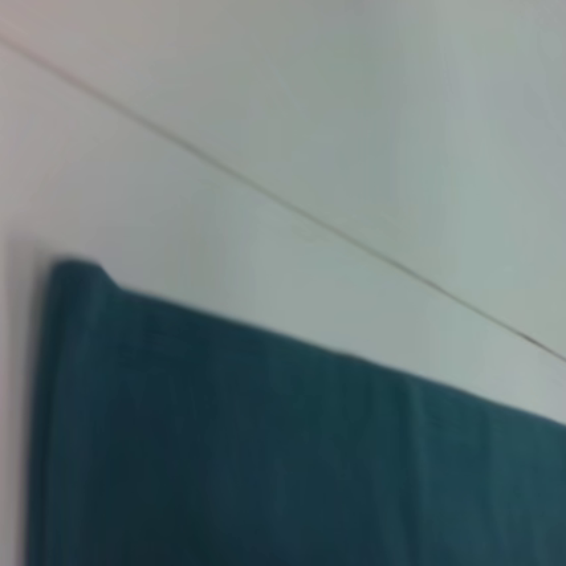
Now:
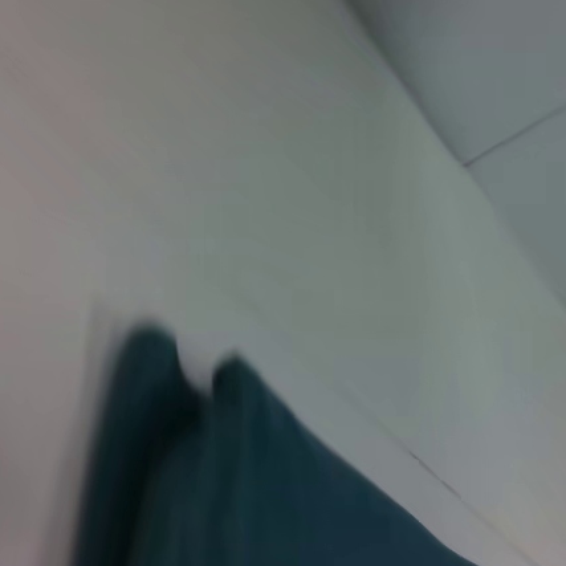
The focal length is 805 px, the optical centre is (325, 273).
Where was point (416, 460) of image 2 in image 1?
[398, 269]
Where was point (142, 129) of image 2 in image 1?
out of view
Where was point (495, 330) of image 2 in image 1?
[499, 88]
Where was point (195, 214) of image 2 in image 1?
[116, 65]
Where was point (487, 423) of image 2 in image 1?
[483, 202]
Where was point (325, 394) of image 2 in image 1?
[289, 231]
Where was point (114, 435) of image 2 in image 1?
[45, 352]
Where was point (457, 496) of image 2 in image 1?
[445, 292]
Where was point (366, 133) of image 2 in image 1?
out of view
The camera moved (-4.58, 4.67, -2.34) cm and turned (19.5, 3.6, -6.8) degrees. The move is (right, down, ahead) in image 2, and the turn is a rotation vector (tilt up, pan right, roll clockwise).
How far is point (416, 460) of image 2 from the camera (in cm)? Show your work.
Match in image 1: (398, 269)
Lens distortion: small
Corrected for the turn = (398, 269) rotated by (-19.5, -3.6, 6.8) degrees = (333, 559)
Disparity in y = 559 − 460 = 99 px
Pixels from centre = 559 − 273 = 286 px
Depth = (focal length × move down − pixels from centre × move ahead) ÷ disparity = (805 × 4.67 − 286 × (-2.34)) ÷ 99 = (3759.35 − (-669.24)) ÷ 99 = 4428.59 ÷ 99 = 44.7 cm
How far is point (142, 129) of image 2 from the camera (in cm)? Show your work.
Match in image 1: out of view, so can't triangulate
Depth by eye ≈ 36.9 cm
